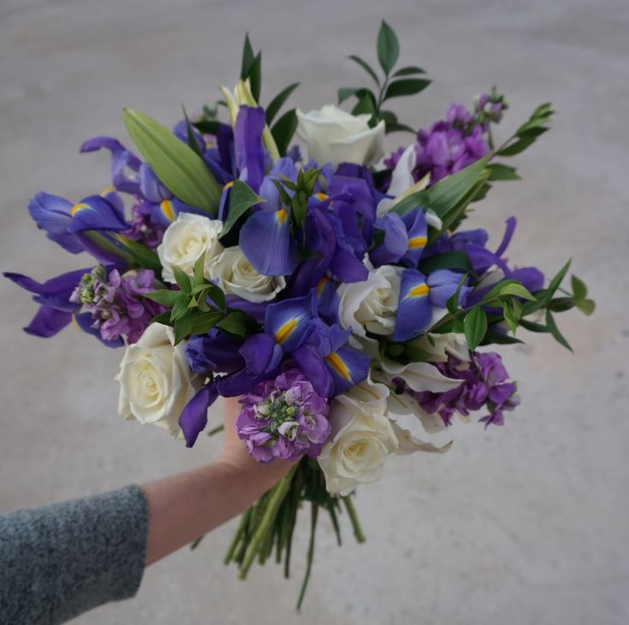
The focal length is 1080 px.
- length estimate for the white rose located at (358, 439): 7.0 centimetres
- the green leaf located at (174, 162) measured width: 2.7 centimetres
- spatial distance the bouquet of flowers located at (305, 282) to the purple iris flower located at (252, 356): 5.9 centimetres
- the lilac stock flower located at (472, 389) real width: 6.5 centimetres
- the bouquet of flowers breadth: 35.7 centimetres
- the lilac stock flower located at (472, 389) depth from viewpoint: 68.2 centimetres
